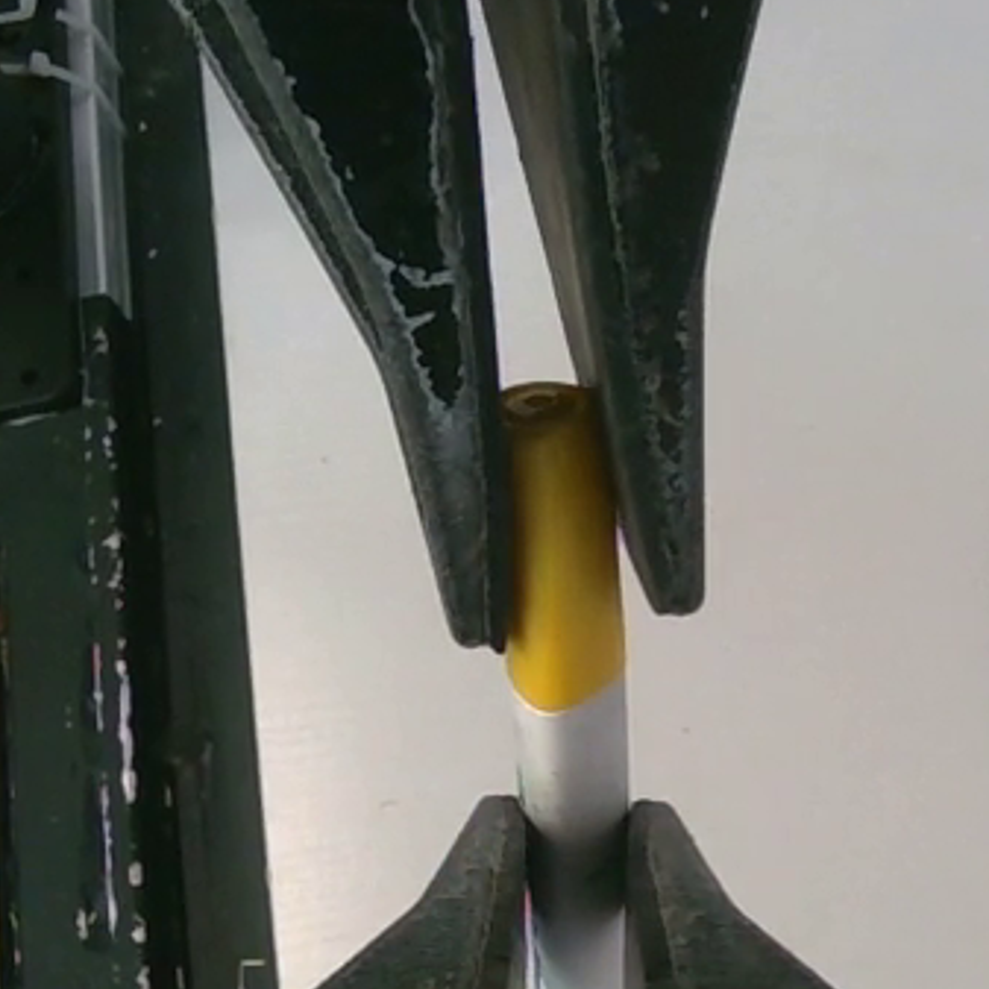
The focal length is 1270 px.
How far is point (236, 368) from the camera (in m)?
0.436
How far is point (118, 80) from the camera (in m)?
0.474
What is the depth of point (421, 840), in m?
0.390
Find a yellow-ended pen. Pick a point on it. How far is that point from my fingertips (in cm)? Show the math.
Where the fingertips would meet: at (580, 825), depth ≈ 14.9 cm
Yellow-ended pen: at (570, 623), depth ≈ 12.4 cm
Ahead = object depth − fingertip depth = 12.4 − 14.9 = -2.5 cm
Right of the fingertips ≈ -0.1 cm
Down from the fingertips ≈ -2.3 cm
Straight-line distance = √(ahead² + right² + down²) = √((-2.5)² + (-0.1)² + (-2.3)²) = 3.4 cm
